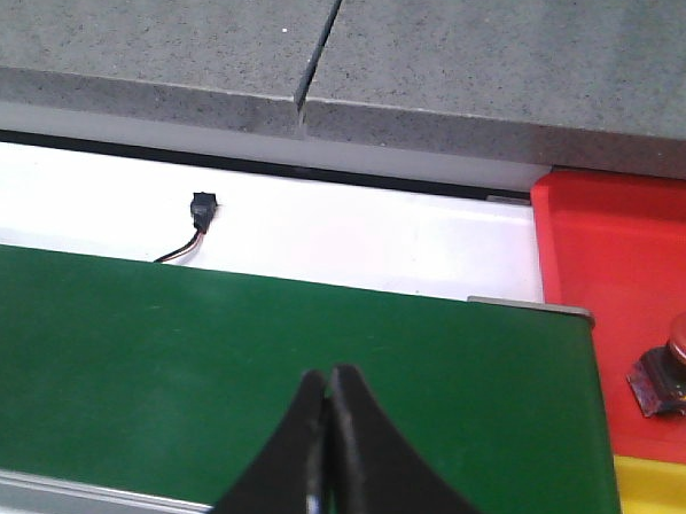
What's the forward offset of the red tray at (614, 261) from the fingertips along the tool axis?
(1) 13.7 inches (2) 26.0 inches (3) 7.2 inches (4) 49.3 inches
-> (1)
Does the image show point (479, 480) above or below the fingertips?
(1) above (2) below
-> (2)
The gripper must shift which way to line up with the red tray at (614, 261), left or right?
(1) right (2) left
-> (1)
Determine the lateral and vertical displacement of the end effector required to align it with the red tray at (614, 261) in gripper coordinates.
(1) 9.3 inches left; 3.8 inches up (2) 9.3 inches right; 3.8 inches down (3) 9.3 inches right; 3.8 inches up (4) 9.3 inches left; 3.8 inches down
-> (2)
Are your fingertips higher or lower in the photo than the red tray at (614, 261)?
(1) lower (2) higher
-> (1)
